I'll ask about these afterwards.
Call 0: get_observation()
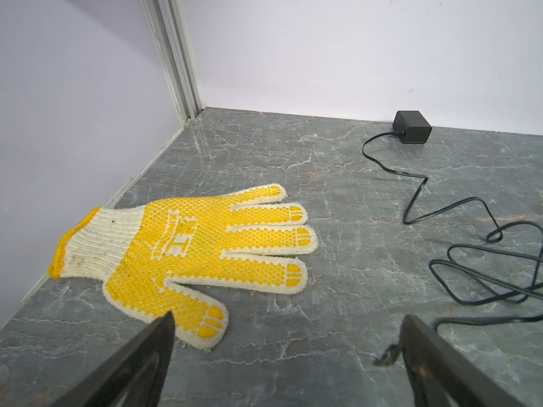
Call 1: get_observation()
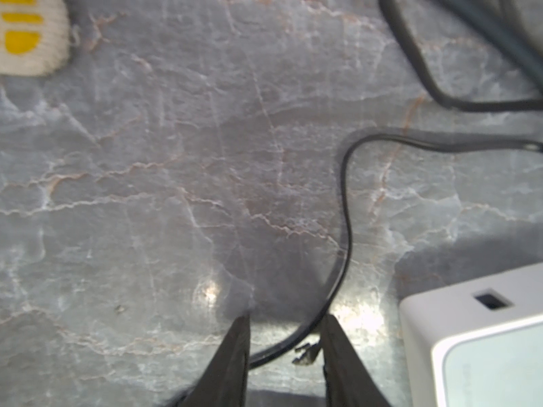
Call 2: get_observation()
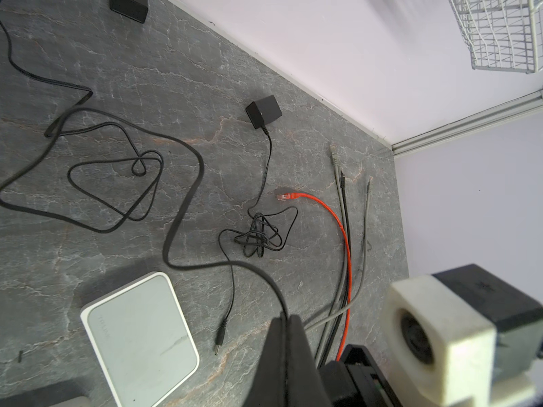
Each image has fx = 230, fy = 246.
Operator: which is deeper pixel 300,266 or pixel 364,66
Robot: Pixel 364,66 is farther.
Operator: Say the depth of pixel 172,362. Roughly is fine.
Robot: 230 mm from the camera.
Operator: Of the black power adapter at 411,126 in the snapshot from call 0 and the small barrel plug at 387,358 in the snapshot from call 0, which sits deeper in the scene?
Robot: It's the black power adapter.
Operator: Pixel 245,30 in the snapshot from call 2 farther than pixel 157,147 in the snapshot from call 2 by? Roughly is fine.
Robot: About 111 mm further away.
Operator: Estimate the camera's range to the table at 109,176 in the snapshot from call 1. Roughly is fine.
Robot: Roughly 87 mm.
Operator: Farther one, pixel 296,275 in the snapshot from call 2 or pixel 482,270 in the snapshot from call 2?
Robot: Pixel 296,275 in the snapshot from call 2 is the farther one.
